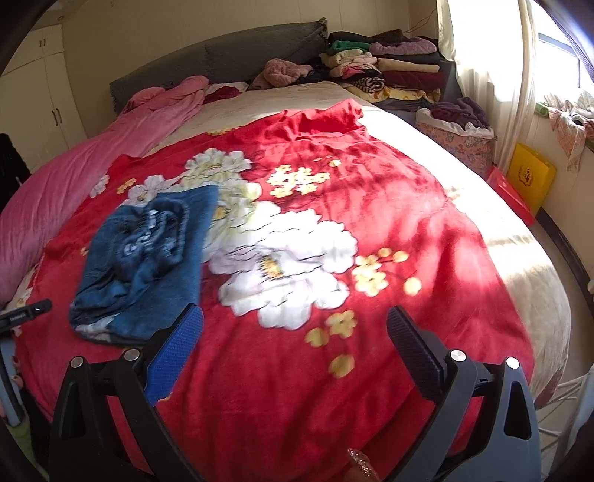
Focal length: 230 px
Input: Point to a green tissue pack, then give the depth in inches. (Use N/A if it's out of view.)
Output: N/A
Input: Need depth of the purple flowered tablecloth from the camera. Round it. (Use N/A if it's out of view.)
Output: N/A
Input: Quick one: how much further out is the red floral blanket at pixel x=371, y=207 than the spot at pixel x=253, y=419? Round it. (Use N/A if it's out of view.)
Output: Approximately 5 inches
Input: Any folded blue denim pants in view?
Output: Yes
